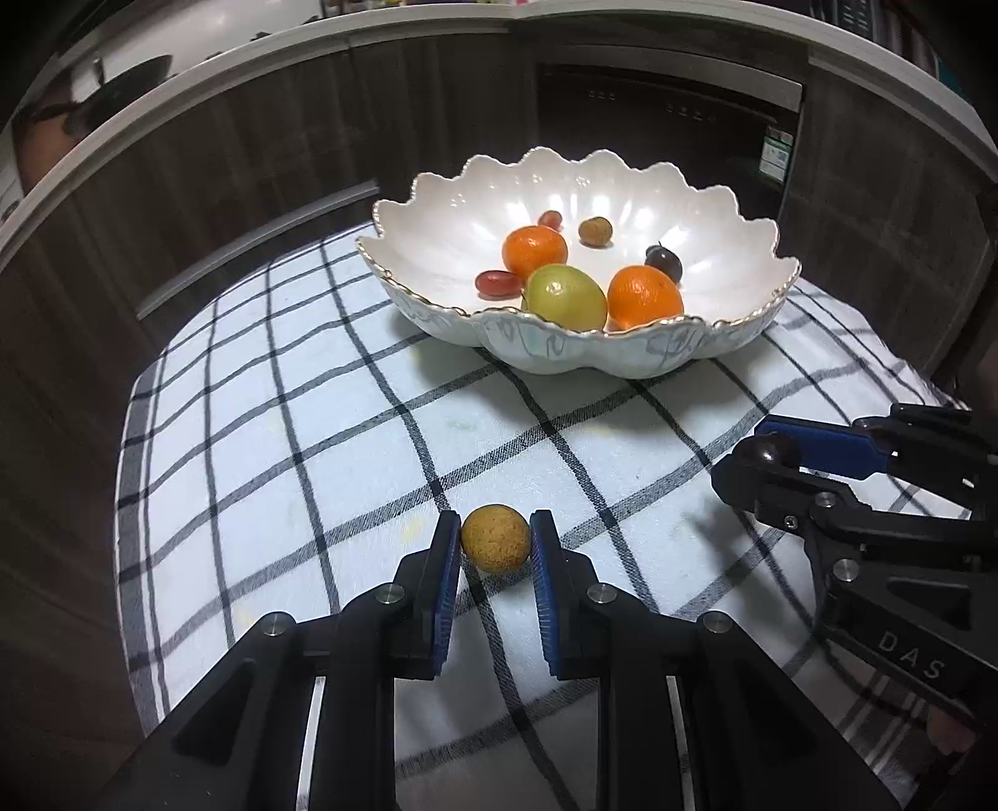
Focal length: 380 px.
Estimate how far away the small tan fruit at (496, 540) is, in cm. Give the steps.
Real size ≈ 2.3 cm
Edges: (491, 504), (501, 576)
Size in pixels = sqrt((501 - 491)^2 + (576 - 504)^2) = 73 px
Depth = focal length * real size / size in pixels = 380 * 2.3 / 73 = 12.0 cm
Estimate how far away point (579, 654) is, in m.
0.066
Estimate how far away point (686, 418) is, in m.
0.186
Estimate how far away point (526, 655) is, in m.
0.125
